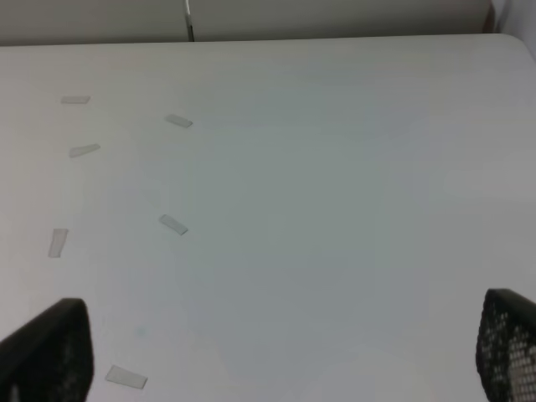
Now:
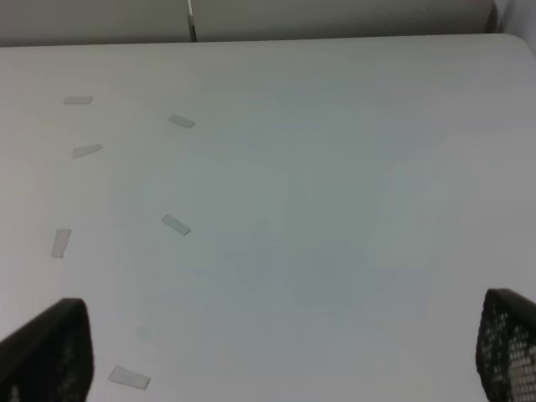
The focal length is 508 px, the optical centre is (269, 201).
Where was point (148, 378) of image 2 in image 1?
[145, 378]
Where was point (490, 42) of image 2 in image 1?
[487, 41]
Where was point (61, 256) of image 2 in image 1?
[58, 256]
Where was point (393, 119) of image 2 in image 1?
[390, 119]
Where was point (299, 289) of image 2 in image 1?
[296, 289]
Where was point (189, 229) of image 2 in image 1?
[187, 229]
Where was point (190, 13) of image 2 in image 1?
[188, 13]
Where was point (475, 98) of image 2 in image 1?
[472, 98]
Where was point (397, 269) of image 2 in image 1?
[394, 269]
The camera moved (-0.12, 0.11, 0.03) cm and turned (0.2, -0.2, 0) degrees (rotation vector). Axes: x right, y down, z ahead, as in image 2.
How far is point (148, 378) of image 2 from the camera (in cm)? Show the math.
Same point in image 1: (145, 378)
Lens distortion: small
Without the rotation = (145, 378) rotated by (-0.2, 0.2, 0) degrees = (147, 380)
Disparity in y = 380 − 378 = 2 px, too small to triangulate
Depth by eye ≈ 37.9 cm
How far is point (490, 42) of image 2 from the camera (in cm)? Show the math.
Same point in image 1: (487, 41)
Lens distortion: small
Without the rotation = (487, 41) rotated by (-0.2, 0.2, 0) degrees = (489, 43)
Disparity in x = 489 − 490 = -1 px, too small to triangulate
Depth by eye ≈ 69.6 cm
